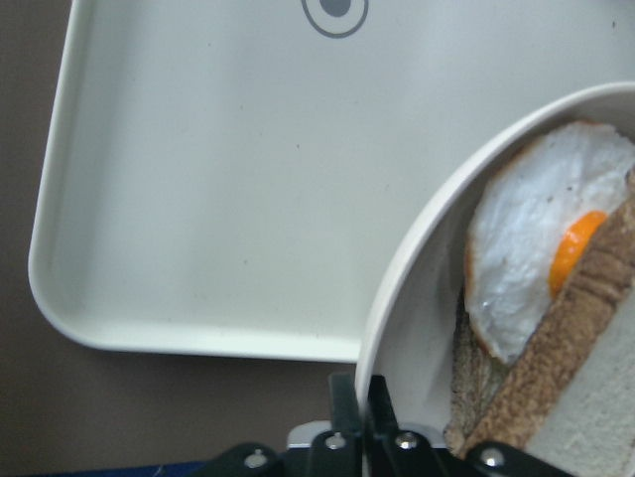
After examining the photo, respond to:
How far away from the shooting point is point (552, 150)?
0.151 m

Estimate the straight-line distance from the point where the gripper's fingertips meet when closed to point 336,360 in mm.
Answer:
91

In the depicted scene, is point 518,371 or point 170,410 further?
point 170,410

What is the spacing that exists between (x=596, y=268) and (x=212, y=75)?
17.1cm

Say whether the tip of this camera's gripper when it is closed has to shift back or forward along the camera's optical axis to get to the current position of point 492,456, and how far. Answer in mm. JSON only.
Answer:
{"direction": "back", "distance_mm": 56}

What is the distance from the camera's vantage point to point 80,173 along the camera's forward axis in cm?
19.1

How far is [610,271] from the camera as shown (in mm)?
146

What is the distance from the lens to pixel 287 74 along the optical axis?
219 mm

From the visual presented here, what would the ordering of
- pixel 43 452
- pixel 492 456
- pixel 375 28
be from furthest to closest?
1. pixel 375 28
2. pixel 43 452
3. pixel 492 456

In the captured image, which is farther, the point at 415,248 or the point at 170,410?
the point at 170,410

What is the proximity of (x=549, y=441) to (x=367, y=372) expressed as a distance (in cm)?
6.8

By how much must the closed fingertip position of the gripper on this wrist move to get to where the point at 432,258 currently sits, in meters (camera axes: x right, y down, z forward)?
(0.029, -0.051, 0.010)

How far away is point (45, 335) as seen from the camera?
0.642 ft

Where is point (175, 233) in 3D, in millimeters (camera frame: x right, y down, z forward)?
(-67, -2, 210)

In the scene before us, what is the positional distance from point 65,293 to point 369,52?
18.2cm

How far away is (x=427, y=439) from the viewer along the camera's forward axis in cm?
11.5

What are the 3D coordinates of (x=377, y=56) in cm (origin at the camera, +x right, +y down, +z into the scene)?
(2.9, -9.3, 23.6)

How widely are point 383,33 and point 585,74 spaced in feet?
0.498

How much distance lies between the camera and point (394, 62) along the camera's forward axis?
0.239 meters

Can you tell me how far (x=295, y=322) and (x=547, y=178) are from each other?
0.454 feet

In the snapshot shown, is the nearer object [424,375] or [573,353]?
[573,353]

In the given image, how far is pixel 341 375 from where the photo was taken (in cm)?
15.8

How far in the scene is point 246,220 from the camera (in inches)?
8.72

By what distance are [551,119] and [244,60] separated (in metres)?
0.133

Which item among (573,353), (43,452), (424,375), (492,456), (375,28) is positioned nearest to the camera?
(492,456)

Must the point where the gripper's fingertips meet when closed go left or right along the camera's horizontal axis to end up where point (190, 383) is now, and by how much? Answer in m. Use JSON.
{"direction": "left", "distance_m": 0.075}

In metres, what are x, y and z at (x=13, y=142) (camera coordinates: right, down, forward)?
(-0.120, -0.037, 0.178)
